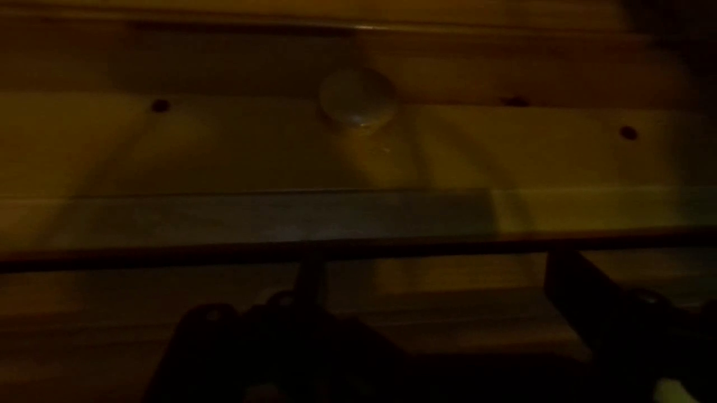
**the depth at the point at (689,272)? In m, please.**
It's roughly 0.231 m from the lens.

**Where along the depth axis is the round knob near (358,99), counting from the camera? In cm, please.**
About 23.1 cm.

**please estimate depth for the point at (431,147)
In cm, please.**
23.4 cm, roughly.

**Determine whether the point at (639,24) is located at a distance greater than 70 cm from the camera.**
no

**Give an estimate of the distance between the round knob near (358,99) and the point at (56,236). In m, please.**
The distance is about 0.164 m.

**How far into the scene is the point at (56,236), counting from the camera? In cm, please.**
I'd estimate 19.4 cm.

